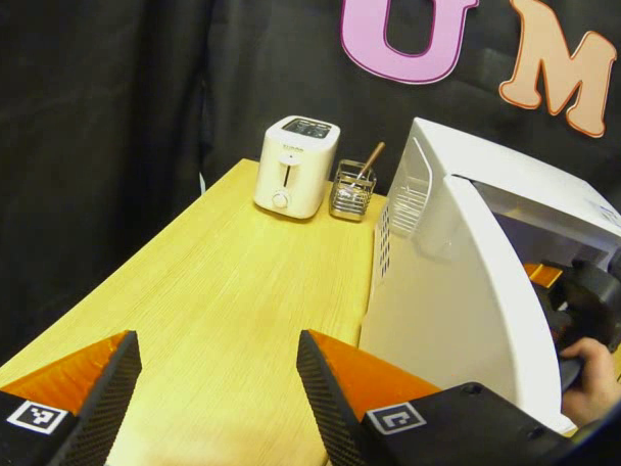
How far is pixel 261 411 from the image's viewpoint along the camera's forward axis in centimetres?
28.9

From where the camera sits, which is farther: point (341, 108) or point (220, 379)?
point (341, 108)

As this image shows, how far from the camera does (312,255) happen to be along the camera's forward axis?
1.726 ft

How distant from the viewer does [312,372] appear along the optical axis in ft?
0.411

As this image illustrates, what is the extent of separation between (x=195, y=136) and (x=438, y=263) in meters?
0.725

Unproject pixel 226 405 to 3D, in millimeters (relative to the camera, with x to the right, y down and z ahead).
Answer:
(-70, 203, 284)

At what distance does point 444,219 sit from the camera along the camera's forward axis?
279mm

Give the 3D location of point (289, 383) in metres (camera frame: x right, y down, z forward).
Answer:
(-0.012, 0.189, 0.327)

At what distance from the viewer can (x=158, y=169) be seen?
71.1cm

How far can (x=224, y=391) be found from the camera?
0.296 meters

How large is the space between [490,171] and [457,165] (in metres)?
0.057

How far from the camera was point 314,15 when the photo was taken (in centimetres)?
59.6

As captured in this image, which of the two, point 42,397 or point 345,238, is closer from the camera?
point 42,397

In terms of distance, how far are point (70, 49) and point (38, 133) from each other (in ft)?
0.497

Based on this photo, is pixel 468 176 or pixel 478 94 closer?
pixel 468 176

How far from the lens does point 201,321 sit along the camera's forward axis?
1.192 ft

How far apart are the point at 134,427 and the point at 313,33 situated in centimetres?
85.0

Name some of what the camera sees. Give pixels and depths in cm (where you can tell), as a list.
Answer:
- oven door (469, 312)
- white toaster (295, 166): 53.8 cm
- wooden table (234, 301): 40.5 cm
